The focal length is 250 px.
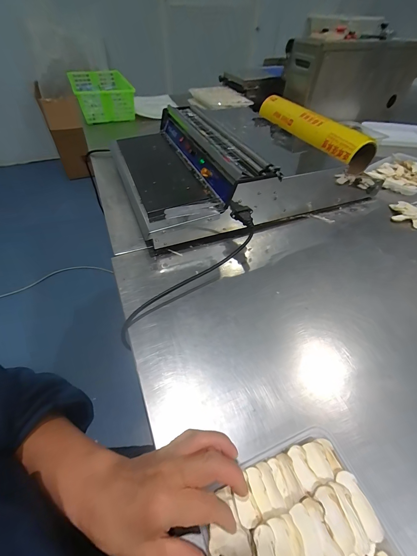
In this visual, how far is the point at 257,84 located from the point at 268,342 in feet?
3.259

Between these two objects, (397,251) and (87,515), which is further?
(397,251)

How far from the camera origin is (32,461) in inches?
9.63

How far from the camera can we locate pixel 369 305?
41.9 centimetres

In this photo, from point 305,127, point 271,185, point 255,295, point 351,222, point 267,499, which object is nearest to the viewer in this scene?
point 267,499

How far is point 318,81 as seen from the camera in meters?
0.826

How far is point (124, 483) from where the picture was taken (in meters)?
0.210

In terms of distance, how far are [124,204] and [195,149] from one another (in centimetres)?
21.7

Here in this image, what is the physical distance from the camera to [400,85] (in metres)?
0.987

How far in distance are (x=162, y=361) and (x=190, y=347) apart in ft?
0.143

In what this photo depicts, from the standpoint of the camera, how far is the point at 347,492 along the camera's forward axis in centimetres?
23.7

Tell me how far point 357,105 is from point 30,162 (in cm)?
238.8

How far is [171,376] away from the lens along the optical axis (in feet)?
1.102

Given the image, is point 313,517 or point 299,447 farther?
point 299,447

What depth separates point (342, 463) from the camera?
25.3 cm

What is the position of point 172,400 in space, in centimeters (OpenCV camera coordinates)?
(-4.6, 15.8, 31.6)

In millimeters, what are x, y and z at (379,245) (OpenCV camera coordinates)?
(364, -69, 524)

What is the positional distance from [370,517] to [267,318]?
23.6cm

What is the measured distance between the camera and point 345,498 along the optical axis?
0.765ft

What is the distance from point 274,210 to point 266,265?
13.7 centimetres

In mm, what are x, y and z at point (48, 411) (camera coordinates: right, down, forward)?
(-181, 151, 279)

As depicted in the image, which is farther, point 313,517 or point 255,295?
point 255,295

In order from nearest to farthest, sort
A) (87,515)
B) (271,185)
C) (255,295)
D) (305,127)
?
(87,515) → (255,295) → (271,185) → (305,127)
